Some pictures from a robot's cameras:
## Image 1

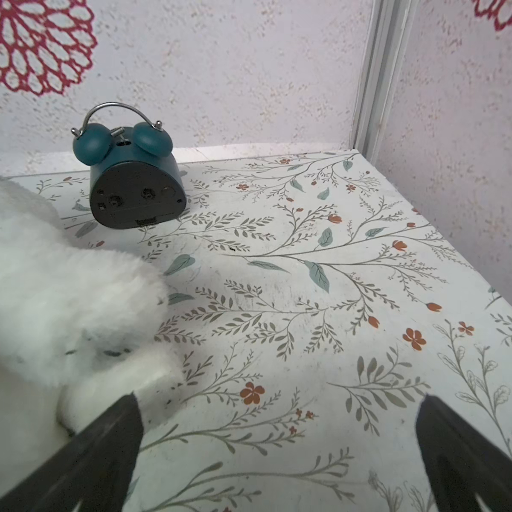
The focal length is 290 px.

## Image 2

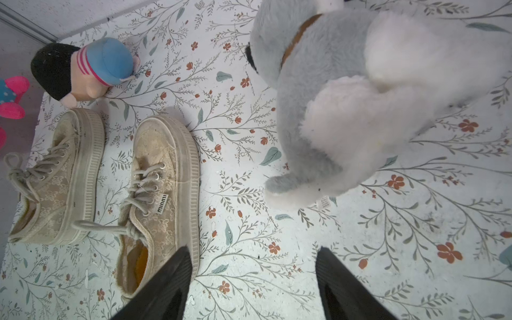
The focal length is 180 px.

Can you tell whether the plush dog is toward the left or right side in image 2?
Right.
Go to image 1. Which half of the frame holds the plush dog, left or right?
Left.
